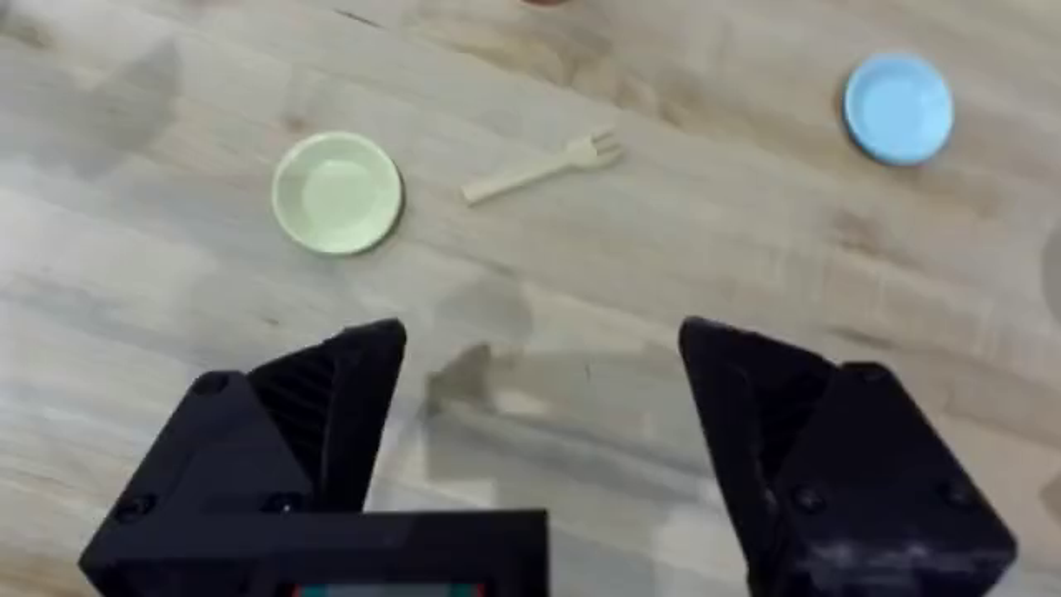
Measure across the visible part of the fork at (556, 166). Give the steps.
Actual size ≈ 11.2 cm
Edges: (466, 204), (617, 141)
Size in pixels = √((617 - 466)² + (204 - 141)²) = 164 px
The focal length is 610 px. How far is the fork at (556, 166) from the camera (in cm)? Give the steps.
Distance from the camera = focal length · actual size / size in pixels = 610 · 11.2 / 164 = 41.7 cm
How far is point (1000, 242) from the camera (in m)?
0.430
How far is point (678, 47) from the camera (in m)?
0.427
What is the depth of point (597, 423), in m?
0.391
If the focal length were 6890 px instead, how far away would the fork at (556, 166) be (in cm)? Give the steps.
Distance from the camera = focal length · actual size / size in pixels = 6890 · 11.2 / 164 = 470.5 cm
